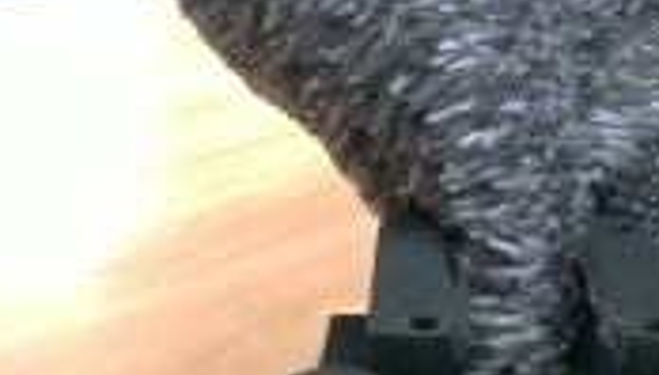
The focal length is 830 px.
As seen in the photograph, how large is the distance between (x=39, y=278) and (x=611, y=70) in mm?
234

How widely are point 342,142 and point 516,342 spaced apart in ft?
0.115

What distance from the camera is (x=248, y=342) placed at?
28.8 cm

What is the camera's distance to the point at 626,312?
82mm

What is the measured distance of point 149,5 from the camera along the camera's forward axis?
47.4 cm

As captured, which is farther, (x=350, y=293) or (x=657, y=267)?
(x=350, y=293)

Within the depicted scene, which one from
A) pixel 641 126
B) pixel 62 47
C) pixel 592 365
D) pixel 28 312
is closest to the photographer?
pixel 592 365

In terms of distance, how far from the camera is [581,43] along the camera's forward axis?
0.128 m

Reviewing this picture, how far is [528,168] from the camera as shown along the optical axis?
0.326 feet

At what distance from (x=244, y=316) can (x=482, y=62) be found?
0.686 feet

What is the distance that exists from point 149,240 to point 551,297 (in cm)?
24.7

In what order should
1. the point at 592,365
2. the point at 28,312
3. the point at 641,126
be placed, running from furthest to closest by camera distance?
the point at 28,312, the point at 641,126, the point at 592,365

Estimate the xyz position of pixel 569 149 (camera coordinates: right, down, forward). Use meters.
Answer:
(0.032, -0.005, 0.107)

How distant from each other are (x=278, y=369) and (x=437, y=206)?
0.623ft

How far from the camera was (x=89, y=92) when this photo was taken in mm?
400

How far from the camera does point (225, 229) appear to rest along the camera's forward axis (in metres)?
0.334

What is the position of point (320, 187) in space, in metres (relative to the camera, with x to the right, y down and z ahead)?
(-0.003, 0.001, 0.364)

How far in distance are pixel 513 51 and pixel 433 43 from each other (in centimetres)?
1.1

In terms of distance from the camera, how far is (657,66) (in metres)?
0.123

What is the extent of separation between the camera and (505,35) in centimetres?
10.7

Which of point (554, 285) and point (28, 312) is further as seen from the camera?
point (28, 312)

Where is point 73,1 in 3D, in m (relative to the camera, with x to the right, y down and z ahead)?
(-0.129, -0.094, 0.466)

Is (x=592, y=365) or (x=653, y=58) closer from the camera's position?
(x=592, y=365)
